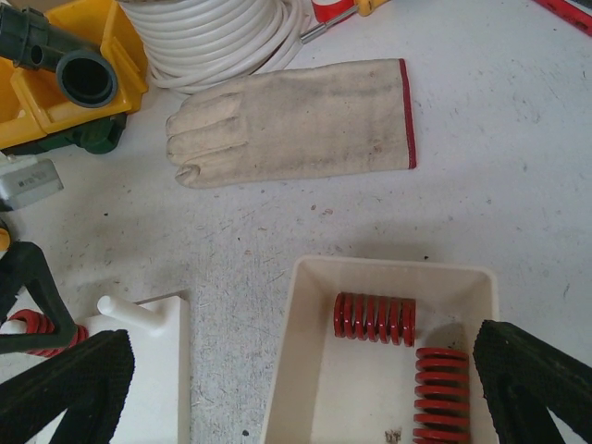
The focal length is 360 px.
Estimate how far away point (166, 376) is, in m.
0.266
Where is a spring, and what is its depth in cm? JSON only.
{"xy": [391, 323], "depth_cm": 22.4}
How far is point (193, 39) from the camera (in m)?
0.361
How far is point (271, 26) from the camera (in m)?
0.391
